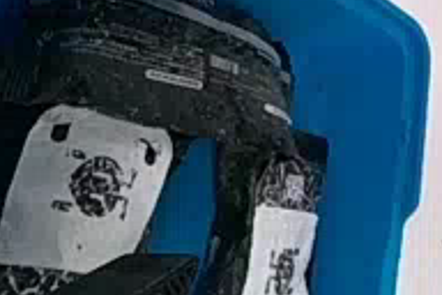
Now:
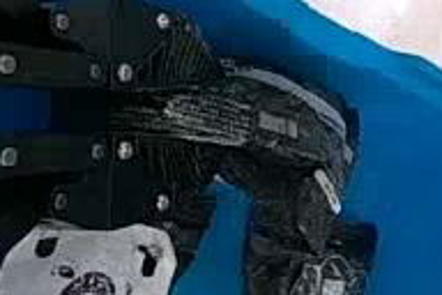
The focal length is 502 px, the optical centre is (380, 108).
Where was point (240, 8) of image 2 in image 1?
out of view
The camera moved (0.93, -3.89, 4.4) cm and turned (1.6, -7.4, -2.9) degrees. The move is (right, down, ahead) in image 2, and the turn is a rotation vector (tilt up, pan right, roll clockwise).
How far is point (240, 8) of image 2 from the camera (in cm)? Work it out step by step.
Same point in image 1: out of view, so can't triangulate
Depth ≈ 19.0 cm
